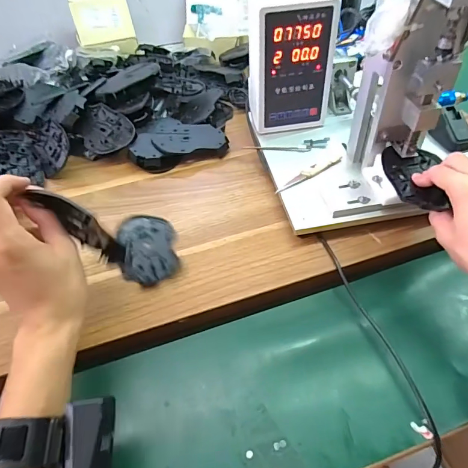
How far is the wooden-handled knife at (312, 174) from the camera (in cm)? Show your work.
Opposite edges: (277, 190), (342, 156)
Physical size across the view ~ 10.0 cm
Size in pixels = sqrt((342 - 277)**2 + (190 - 156)**2) = 73 px
Focal length ~ 380 px
Distance = focal length * physical size / size in pixels = 380 * 10.0 / 73 = 52.1 cm
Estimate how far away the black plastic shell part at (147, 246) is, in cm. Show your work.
Opposite edges: (147, 215), (147, 287)
Physical size across the view ~ 8.8 cm
Size in pixels = 287 - 215 = 72 px
Distance = focal length * physical size / size in pixels = 380 * 8.8 / 72 = 46.4 cm
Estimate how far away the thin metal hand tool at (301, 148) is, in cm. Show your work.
Opposite edges: (244, 148), (330, 138)
Physical size across the view ~ 12.7 cm
Size in pixels = sqrt((330 - 244)**2 + (148 - 138)**2) = 87 px
Distance = focal length * physical size / size in pixels = 380 * 12.7 / 87 = 55.5 cm
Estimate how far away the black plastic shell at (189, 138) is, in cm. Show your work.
Opposite edges: (151, 138), (227, 138)
Physical size across the view ~ 12.0 cm
Size in pixels = 227 - 151 = 76 px
Distance = focal length * physical size / size in pixels = 380 * 12.0 / 76 = 60.0 cm
